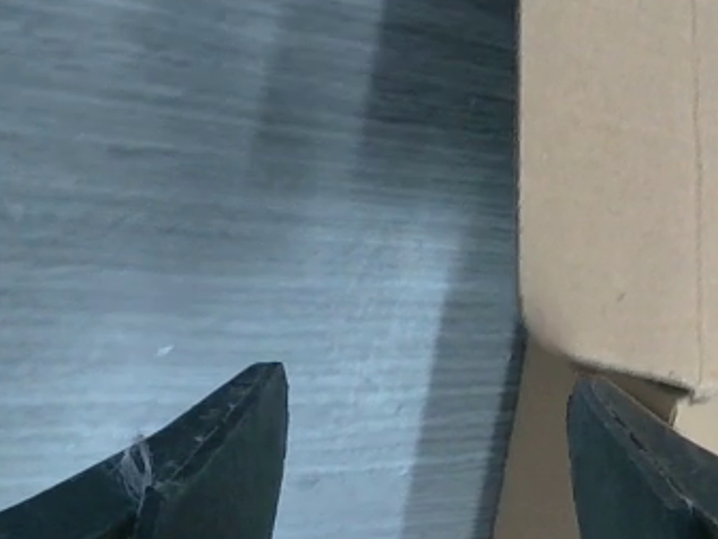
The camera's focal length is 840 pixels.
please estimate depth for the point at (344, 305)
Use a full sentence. In this image, the depth of the point at (344, 305) is roughly 20.7 centimeters.
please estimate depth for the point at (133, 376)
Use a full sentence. In this image, the depth of the point at (133, 376) is roughly 19.3 centimeters.
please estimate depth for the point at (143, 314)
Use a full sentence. In this image, the depth of the point at (143, 314) is roughly 19.0 centimeters.
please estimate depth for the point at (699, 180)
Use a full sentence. In this image, the depth of the point at (699, 180) is roughly 17.5 centimeters.
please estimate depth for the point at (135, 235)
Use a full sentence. In this image, the depth of the point at (135, 235) is roughly 18.5 centimeters.
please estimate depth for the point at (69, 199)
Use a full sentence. In this image, the depth of the point at (69, 199) is roughly 17.8 centimeters.
